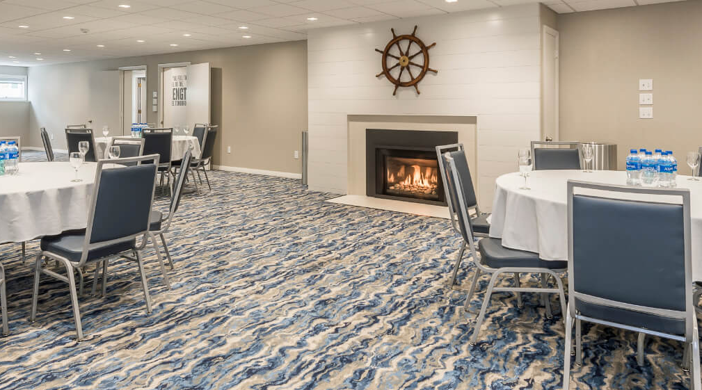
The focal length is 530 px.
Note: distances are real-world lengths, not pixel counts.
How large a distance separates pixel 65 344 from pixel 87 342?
106 mm

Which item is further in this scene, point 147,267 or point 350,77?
point 350,77

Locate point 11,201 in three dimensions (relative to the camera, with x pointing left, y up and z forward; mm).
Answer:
(1909, -33, 2978)

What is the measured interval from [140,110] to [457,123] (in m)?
8.94

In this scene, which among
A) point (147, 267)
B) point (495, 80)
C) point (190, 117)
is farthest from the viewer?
point (190, 117)

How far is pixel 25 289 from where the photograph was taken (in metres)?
3.74

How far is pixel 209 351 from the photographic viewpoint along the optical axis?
2.82 meters

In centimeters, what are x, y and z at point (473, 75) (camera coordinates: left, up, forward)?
(-158, 156, 691)

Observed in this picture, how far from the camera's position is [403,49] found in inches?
294

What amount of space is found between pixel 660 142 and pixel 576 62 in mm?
1436

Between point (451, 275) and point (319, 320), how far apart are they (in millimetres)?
1289

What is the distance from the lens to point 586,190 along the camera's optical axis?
3.17 m

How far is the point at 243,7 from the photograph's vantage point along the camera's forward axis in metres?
6.75

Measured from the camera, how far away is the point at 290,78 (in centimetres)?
1000

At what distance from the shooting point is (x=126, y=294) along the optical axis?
3655 millimetres

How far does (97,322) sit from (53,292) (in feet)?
2.40

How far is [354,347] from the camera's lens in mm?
2876

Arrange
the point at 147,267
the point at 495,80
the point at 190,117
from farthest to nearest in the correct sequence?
1. the point at 190,117
2. the point at 495,80
3. the point at 147,267

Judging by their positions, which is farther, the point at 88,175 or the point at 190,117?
the point at 190,117

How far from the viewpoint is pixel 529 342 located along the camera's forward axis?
9.64 ft

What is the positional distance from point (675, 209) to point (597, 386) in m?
0.96

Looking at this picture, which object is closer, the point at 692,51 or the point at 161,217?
the point at 161,217

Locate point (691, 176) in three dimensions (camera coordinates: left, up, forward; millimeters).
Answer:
(-2372, 130, 3748)
